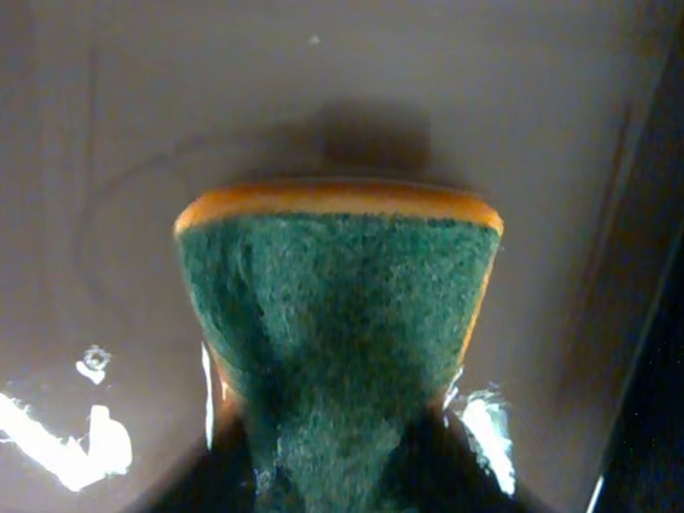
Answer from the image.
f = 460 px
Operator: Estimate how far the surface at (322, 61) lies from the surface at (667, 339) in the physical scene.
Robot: about 0.090 metres
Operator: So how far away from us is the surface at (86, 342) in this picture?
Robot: about 0.104 metres
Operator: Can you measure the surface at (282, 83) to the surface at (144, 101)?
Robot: about 0.028 metres
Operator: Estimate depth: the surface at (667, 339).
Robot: about 0.095 metres
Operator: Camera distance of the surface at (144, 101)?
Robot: about 0.093 metres
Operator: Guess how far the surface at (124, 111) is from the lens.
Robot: about 0.093 metres
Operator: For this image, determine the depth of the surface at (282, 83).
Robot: about 0.091 metres
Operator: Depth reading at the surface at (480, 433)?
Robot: about 0.106 metres
